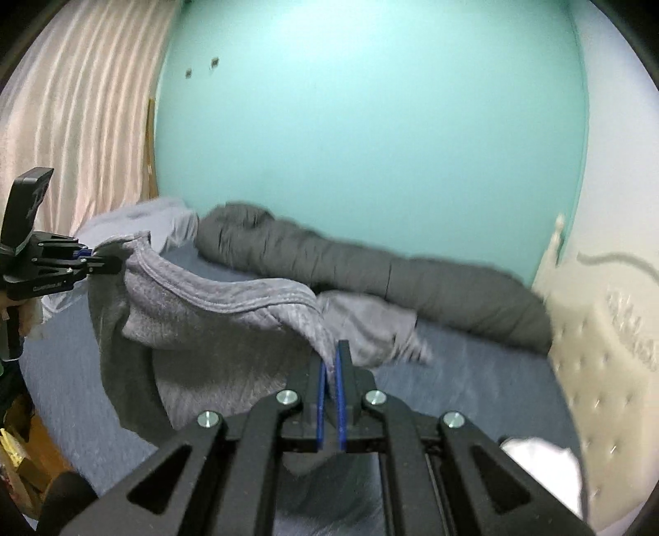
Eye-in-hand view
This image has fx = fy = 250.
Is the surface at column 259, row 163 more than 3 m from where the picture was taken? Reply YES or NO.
NO.
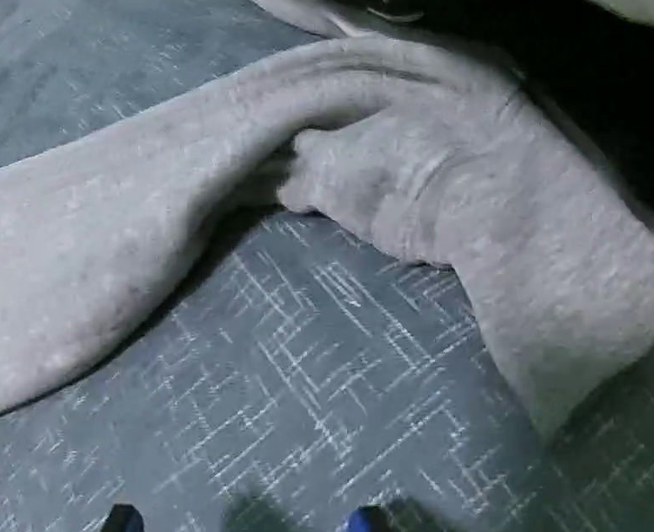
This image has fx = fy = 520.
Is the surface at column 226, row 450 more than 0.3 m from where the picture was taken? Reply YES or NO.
NO.
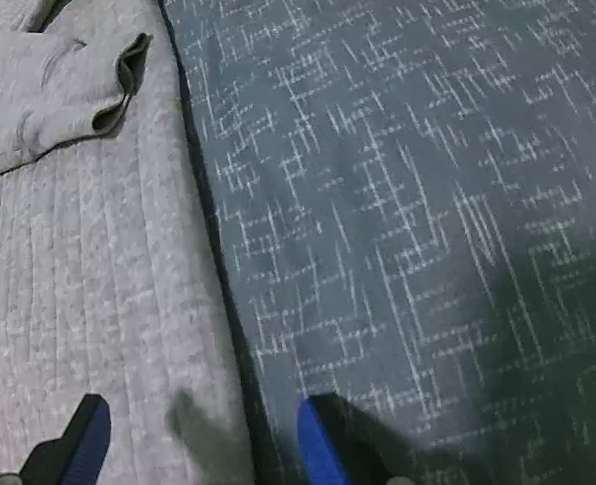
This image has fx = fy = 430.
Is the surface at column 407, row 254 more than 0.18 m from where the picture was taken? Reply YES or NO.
NO.
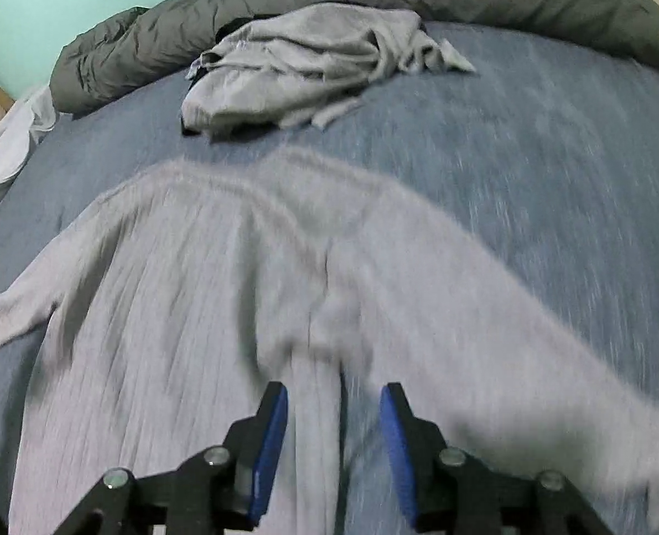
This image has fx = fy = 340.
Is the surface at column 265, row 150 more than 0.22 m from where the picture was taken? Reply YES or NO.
YES.
